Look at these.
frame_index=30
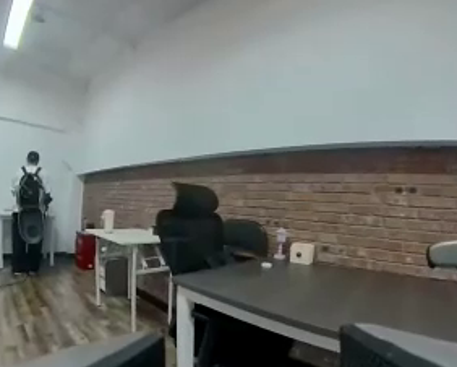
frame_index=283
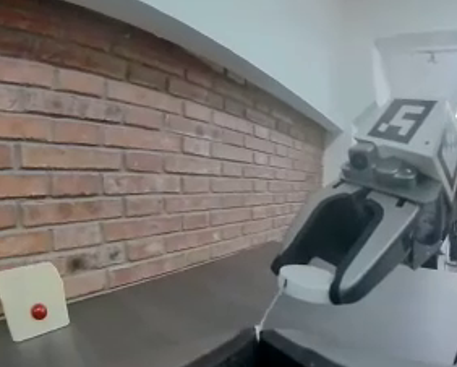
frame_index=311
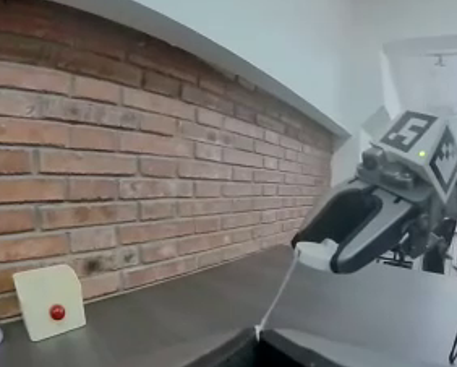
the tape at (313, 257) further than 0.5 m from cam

no

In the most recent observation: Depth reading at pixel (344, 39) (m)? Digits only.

1.48

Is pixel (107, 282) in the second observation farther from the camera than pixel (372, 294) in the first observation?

no

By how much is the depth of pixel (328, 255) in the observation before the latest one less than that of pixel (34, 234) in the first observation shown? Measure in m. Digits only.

2.51

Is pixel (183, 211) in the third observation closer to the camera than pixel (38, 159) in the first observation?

yes

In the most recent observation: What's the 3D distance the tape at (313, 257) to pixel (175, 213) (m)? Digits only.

0.57

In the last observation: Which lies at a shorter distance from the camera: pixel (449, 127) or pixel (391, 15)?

pixel (449, 127)

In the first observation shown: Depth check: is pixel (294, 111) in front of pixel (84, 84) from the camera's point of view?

yes

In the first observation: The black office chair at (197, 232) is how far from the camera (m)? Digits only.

1.26

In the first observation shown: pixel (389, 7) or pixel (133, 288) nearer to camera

pixel (389, 7)

